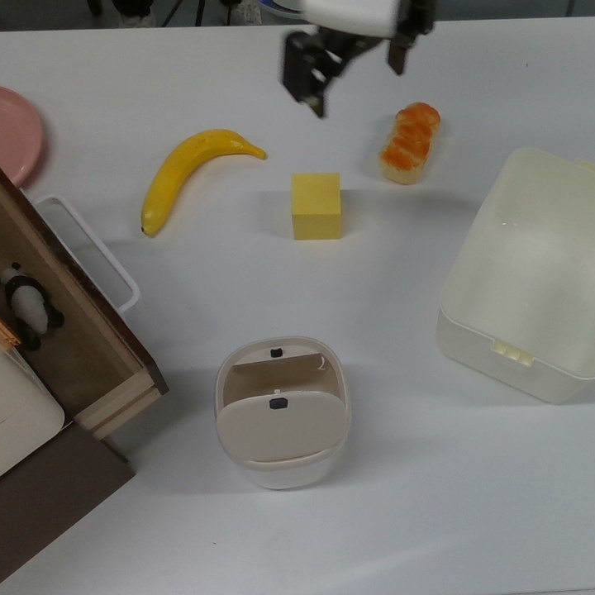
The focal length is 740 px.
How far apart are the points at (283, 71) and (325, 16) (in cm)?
13.8
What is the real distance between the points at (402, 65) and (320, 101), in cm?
9.5
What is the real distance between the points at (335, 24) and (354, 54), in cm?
12.0
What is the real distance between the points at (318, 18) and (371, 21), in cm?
3.7
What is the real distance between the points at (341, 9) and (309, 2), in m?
0.023
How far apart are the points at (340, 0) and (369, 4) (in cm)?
2.0
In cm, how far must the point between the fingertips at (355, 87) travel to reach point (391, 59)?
4.4
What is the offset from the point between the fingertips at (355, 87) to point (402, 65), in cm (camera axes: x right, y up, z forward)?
4.4, 1.9, -0.4
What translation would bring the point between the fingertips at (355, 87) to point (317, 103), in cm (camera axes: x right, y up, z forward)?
-3.4, -2.4, -3.2
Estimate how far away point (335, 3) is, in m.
0.496
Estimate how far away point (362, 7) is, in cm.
49.5
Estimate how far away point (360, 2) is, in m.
0.495
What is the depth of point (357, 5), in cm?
49.5
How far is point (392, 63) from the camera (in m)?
0.713
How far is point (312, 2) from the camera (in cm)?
49.7
